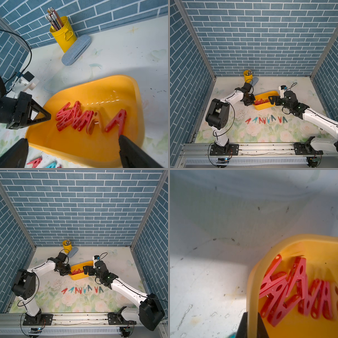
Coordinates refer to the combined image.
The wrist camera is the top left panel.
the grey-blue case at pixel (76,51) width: 6 cm
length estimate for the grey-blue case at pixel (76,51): 16 cm
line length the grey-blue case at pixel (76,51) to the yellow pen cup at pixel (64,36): 8 cm
